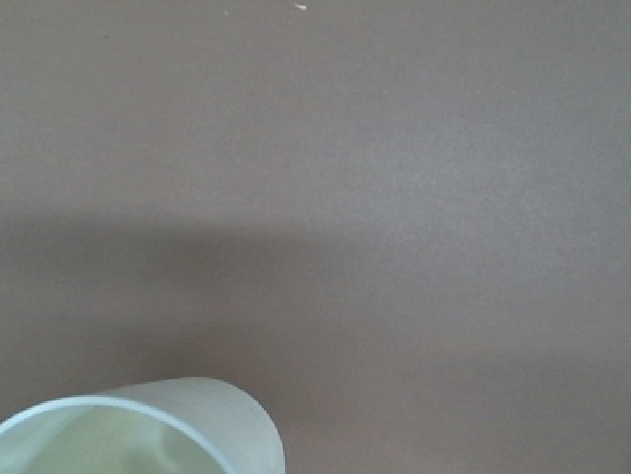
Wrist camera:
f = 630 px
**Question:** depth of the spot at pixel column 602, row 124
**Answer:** I'd estimate 33.3 centimetres.

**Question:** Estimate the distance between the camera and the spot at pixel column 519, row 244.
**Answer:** Somewhere near 33.6 centimetres.

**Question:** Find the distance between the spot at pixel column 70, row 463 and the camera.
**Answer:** Close to 18.7 centimetres.

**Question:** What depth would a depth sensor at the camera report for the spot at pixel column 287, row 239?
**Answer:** Depth: 34.0 centimetres.

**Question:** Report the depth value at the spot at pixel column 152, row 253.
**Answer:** About 34.2 centimetres.

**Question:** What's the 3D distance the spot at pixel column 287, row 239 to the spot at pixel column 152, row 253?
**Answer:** Roughly 7.5 centimetres.

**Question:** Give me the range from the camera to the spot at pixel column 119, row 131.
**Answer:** That's 34.1 centimetres.

